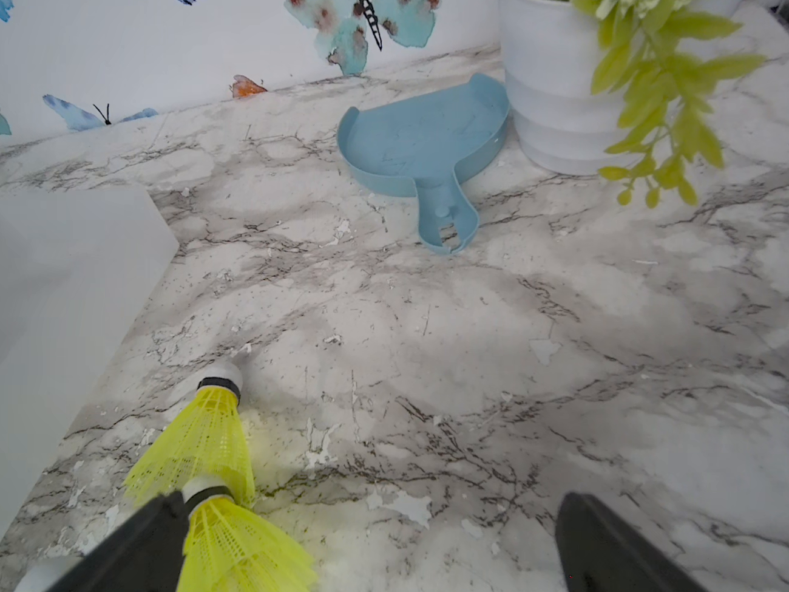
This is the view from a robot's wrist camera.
Which edge of the neon yellow-green plastic shuttlecock at (201, 445), right or left as the camera sees it, should a person grab to hold it at the end nearest the gripper? Answer in JSON.
Answer:
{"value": "right"}
If I nudge the blue dustpan at (416, 144) horizontally to decrease its separation from the gripper, does it move right or left? Answer in JSON.
Answer:
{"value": "left"}
If you scanned the image starting at its left edge, which would you reach last, the neon yellow-green plastic shuttlecock at (201, 445) or the blue dustpan at (416, 144)? Answer in JSON.
Answer:
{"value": "the blue dustpan"}
If the robot collected items in top-down order as shown in the photo, which of the neon yellow-green plastic shuttlecock at (201, 445) or the blue dustpan at (416, 144) would be collected earlier? Answer in JSON.
Answer:
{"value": "the blue dustpan"}
With focus locked on the blue dustpan at (416, 144), does the neon yellow-green plastic shuttlecock at (201, 445) sit behind the focus or in front of the focus? Answer in JSON.
Answer:
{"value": "in front of the focus"}
Is the part of the white flower pot at (565, 119) lost if only the left half of the frame is kept? Answer in JSON.
Answer:
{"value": "yes"}
